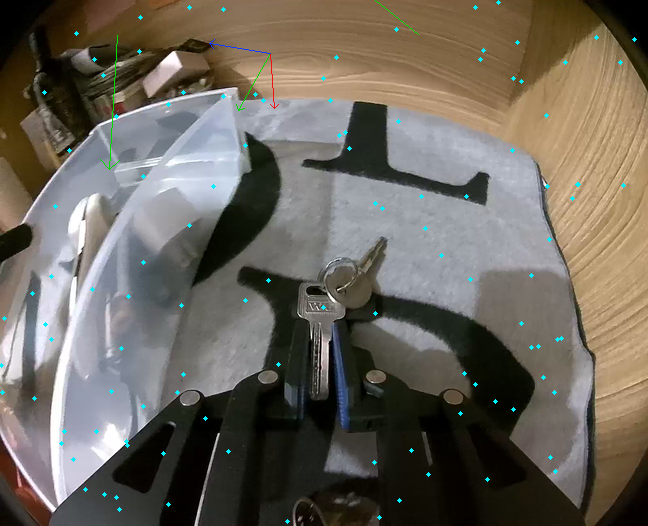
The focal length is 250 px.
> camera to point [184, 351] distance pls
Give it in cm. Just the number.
11.9
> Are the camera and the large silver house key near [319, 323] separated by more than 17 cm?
No
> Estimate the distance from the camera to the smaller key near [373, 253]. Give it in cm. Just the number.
15.1
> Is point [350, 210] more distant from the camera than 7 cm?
Yes
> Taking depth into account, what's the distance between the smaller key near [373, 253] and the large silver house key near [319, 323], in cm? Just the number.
5.8
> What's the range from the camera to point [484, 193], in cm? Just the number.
18.2
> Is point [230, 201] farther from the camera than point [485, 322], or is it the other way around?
point [230, 201]
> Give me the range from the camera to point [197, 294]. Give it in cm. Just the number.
13.7
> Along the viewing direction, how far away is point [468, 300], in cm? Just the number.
13.2
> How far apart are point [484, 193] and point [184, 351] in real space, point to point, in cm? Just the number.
25.8
